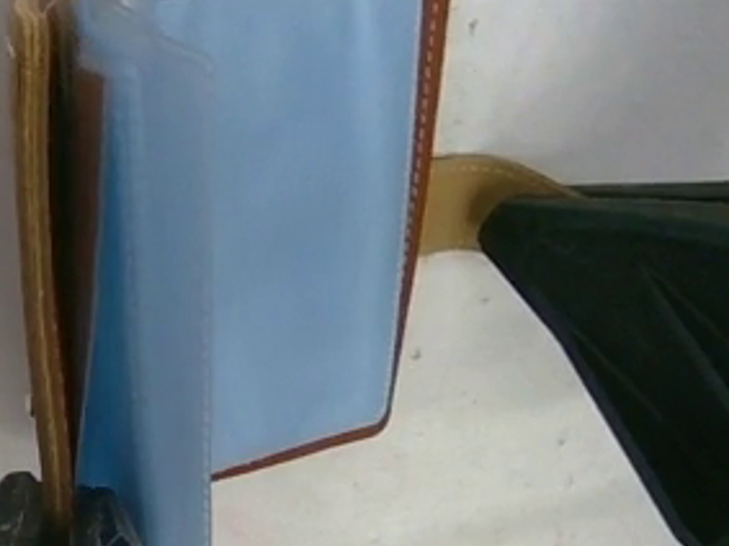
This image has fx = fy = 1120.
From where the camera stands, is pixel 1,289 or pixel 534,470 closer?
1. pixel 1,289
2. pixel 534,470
1
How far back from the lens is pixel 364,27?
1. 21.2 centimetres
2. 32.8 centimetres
1
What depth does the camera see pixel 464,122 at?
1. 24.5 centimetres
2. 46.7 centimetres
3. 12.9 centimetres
1
